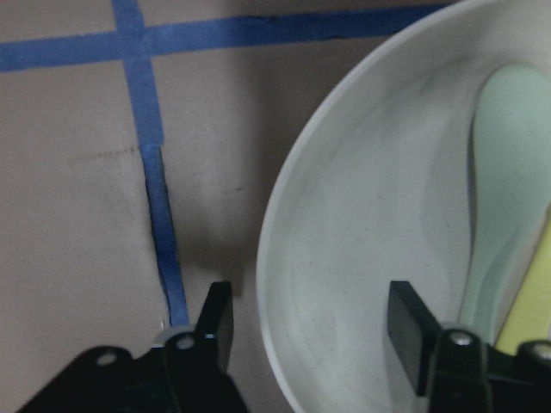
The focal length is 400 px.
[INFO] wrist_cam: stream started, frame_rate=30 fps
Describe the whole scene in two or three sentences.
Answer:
A round white dish sits on a greyish-beige surface marked with crossing strips of blue tape. A pale green utensil-like object and part of a yellow object lie in the dish at the right. Two dark gripper fingers reach in from the bottom of the view.
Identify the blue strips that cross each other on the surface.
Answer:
They are strips of blue tape stuck to the surface.
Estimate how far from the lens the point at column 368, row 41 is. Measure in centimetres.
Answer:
15.6 cm.
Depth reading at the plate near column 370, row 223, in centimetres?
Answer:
17.1 cm.
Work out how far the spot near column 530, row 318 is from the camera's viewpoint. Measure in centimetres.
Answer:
17.9 cm.
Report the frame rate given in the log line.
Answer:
30 fps
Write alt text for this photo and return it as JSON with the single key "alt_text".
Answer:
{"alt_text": "Black gripper fingers over a white dish holding a pale green object and a yellow object, beside blue tape on a greyish surface"}
